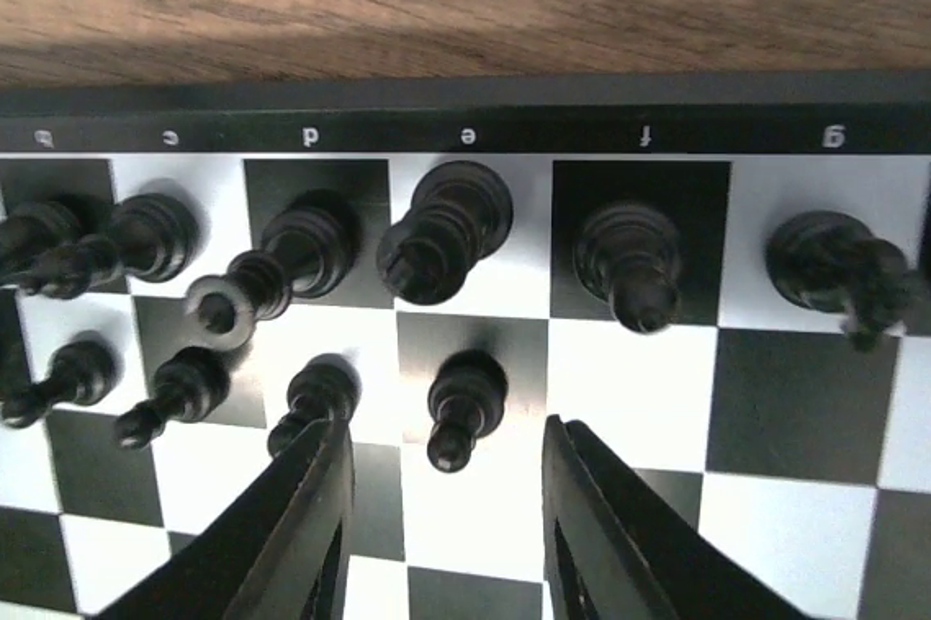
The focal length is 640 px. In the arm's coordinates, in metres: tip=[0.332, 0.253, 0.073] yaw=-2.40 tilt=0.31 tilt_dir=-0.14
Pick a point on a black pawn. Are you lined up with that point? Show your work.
Black pawn: at (468, 390)
Where the gripper would land: (480, 363)
Gap right in the picture ≈ -0.002 m
Gap up in the picture ≈ -0.005 m
Picture right, in the arm's axes = (cos(yaw), sin(yaw)) = (cos(-2.40), sin(-2.40)) = (-0.737, -0.675)
Picture up, in the arm's axes = (-sin(yaw), cos(yaw)) = (0.675, -0.737)
Move = gap right × picture right + gap up × picture up = -0.002 × (-0.737, -0.675) + (-0.005) × (0.675, -0.737) = (-0.002, 0.005) m
Goal = tip + move = (0.332, 0.253) + (-0.002, 0.005) = (0.330, 0.258) m
Length of the move = √((-0.002)² + 0.005²) = 0.005 m
Lined up (within 0.02 m)? 0.005 < 0.02, so yes
